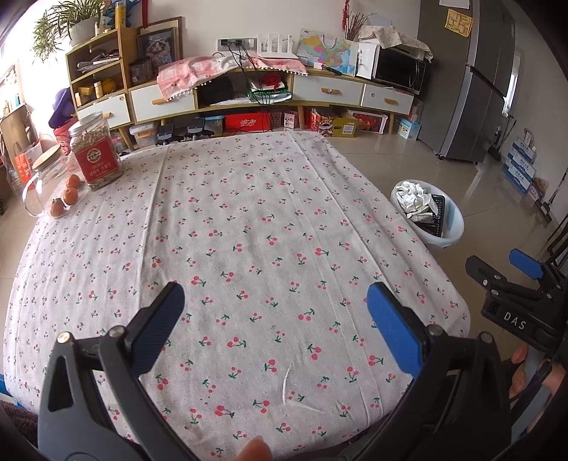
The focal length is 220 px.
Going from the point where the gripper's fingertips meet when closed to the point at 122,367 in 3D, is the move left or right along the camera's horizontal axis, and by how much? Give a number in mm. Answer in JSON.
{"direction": "left", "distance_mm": 47}

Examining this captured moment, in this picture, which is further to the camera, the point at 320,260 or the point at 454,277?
the point at 454,277

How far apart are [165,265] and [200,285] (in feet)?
0.19

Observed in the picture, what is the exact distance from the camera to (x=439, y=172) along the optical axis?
3.687 feet

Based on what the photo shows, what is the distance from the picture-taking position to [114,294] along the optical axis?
0.679 feet

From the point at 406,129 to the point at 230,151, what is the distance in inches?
63.88

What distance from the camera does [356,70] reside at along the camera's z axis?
1144 mm

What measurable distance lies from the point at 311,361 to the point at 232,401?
0.09 m

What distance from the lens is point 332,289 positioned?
9.36 inches

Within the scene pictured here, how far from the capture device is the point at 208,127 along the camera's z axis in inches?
45.46

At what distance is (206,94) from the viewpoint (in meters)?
1.04

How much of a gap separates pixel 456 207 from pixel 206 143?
0.60m

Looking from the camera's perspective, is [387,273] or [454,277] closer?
[387,273]

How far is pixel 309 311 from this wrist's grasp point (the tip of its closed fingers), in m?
0.11

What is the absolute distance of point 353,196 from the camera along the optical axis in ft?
1.17

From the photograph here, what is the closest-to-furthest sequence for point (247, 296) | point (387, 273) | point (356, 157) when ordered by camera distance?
point (247, 296) → point (387, 273) → point (356, 157)

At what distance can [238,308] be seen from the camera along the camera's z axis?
0.719 ft

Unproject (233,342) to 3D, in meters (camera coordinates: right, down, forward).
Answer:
(-0.041, 0.119, 0.192)

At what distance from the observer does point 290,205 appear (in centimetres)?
33.4

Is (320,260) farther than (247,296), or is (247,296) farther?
(320,260)

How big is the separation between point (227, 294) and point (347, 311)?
0.14m

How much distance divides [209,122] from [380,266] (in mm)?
1207

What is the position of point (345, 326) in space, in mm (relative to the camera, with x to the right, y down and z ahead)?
(75, 110, 205)

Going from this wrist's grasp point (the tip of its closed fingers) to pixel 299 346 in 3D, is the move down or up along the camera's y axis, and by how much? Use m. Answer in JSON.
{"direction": "down", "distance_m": 0.088}

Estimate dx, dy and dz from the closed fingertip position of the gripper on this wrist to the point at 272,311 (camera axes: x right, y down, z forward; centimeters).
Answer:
(-0.2, 5.9, 8.8)

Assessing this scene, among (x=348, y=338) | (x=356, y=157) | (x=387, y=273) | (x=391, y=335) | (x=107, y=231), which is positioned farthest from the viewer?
(x=356, y=157)

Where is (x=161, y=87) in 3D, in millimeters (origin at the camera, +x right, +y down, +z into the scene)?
(-594, -713, 871)
